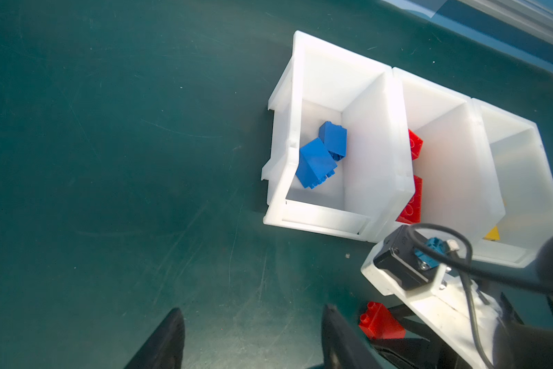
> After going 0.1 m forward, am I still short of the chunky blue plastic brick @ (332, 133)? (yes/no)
Yes
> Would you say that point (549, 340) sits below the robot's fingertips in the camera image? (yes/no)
Yes.
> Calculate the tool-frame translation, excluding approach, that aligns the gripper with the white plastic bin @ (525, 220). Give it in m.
The in-plane displacement from the gripper axis to the white plastic bin @ (525, 220) amounts to 0.359 m right and 0.097 m down.
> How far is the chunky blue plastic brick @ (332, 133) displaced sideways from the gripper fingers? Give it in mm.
104 mm right, roughly.
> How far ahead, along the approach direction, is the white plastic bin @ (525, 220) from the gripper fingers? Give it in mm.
That'd be 178 mm.
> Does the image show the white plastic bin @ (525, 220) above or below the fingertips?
In the image, the white plastic bin @ (525, 220) is above the fingertips.
